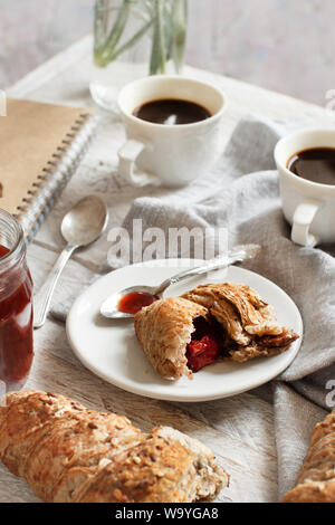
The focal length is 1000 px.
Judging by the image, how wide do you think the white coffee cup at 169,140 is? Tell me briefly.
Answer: About 89mm across.
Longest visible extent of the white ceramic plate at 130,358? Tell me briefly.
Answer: close to 153mm
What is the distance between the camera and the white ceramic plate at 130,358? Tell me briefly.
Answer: 657mm.
